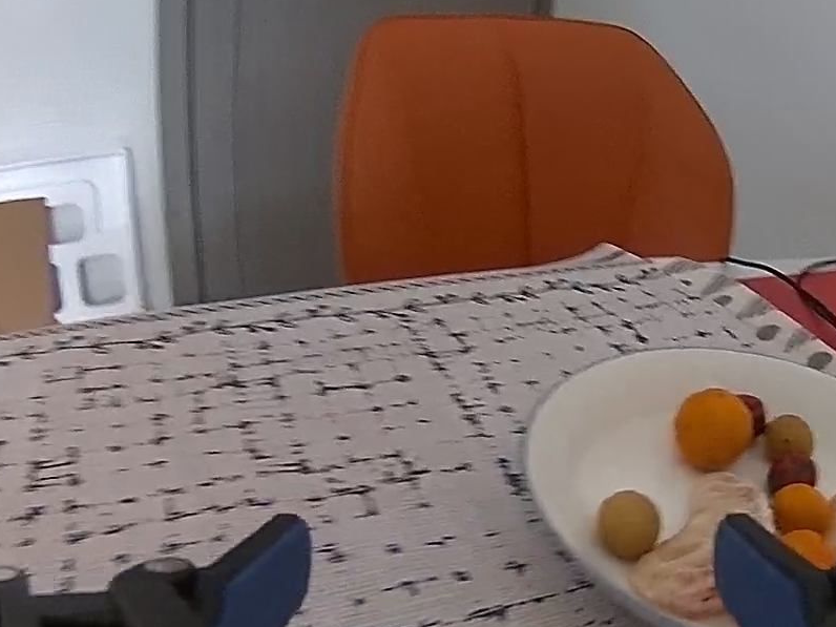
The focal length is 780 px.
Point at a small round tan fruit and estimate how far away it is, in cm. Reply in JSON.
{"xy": [626, 523], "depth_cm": 30.0}
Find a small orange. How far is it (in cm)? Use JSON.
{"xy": [713, 424], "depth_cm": 35.5}
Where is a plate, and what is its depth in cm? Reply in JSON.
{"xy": [603, 434], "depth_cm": 36.0}
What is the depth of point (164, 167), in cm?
150.8
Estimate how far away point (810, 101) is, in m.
1.097
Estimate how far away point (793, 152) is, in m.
1.149
